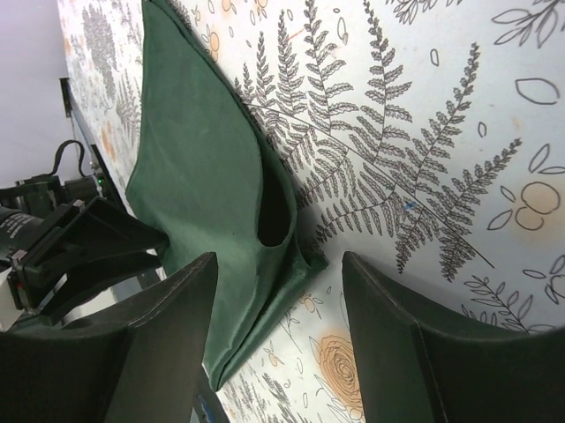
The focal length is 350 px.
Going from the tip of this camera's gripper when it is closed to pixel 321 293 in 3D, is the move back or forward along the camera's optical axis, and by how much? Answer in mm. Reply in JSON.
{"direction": "forward", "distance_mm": 25}

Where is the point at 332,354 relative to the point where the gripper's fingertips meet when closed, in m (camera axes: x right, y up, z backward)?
(0.027, -0.053, -0.031)

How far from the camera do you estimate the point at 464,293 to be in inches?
4.41

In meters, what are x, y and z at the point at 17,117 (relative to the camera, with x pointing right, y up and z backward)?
(-0.558, 0.206, -0.721)

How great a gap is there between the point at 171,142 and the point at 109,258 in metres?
0.162

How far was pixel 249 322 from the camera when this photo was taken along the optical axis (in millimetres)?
221

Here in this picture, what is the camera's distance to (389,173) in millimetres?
125

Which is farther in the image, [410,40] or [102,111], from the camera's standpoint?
[102,111]

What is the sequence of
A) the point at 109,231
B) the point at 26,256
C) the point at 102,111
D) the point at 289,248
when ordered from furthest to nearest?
1. the point at 102,111
2. the point at 109,231
3. the point at 26,256
4. the point at 289,248

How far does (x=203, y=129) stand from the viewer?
0.229m

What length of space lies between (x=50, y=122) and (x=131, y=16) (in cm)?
60.5

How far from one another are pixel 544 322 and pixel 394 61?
0.090m

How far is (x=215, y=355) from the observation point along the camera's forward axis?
289 mm

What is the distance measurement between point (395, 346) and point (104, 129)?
1.761 ft

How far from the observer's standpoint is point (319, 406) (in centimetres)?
20.3

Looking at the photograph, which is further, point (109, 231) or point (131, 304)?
point (109, 231)

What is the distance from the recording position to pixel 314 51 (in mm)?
139

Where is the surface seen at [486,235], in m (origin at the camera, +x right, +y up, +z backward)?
(0.060, -0.006, -0.102)

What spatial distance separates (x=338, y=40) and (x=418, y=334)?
108 millimetres

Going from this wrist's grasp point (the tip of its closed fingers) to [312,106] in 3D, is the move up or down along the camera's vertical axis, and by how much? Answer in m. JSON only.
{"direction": "up", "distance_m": 0.066}

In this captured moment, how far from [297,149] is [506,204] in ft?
0.302

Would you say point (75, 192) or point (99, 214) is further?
point (75, 192)

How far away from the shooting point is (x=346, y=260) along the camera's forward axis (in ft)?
0.461

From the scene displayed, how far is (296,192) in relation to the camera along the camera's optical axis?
0.171 meters

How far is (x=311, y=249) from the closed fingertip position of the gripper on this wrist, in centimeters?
2.9

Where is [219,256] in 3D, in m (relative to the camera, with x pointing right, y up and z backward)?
(-0.047, -0.030, -0.258)

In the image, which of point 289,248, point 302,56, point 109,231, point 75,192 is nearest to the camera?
point 302,56
